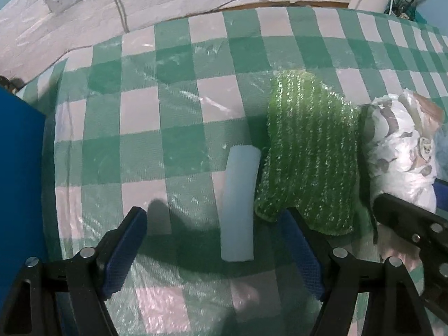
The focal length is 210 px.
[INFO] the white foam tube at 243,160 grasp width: 18 millimeters.
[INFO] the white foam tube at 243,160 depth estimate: 124 millimeters.
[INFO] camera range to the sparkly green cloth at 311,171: 123 millimeters.
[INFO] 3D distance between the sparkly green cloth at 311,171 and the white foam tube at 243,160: 44 millimeters.
